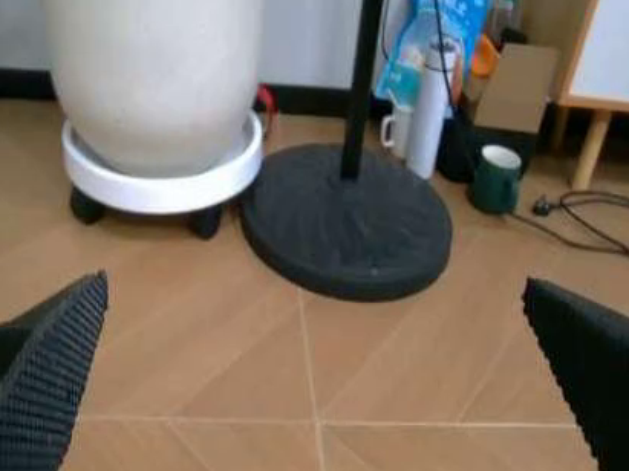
> Pick the nearer of the spot at pixel [461, 178] and the spot at pixel [371, 210]. Tell me briefly.
I'd say the spot at pixel [371, 210].
> Is the spot at pixel [40, 288] less than 100 cm out from the lens?
yes
> What's the distance from my viewpoint to the spot at pixel [271, 387]? Round it. Tell me briefly.
It's roughly 71 cm from the lens.
> Can you tell how far the spot at pixel [176, 133] is from the camera? Round it. Tell me briefly.
About 82 cm from the camera.
> camera to the spot at pixel [211, 29] distance pls
Round it. Tell me briefly.
I'd estimate 78 cm.
> distance from camera to the spot at pixel [409, 133]? Round it. Tell me briefly.
Maybe 119 cm.
> Not the pixel distance, the real one: how far is the spot at pixel [176, 133] from the spot at pixel [40, 288]? Round it. Tell me briefly.
The distance is about 30 cm.
> Calculate the distance from the spot at pixel [461, 178] to the spot at pixel [211, 29]. Round it. Tell me briefly.
~67 cm
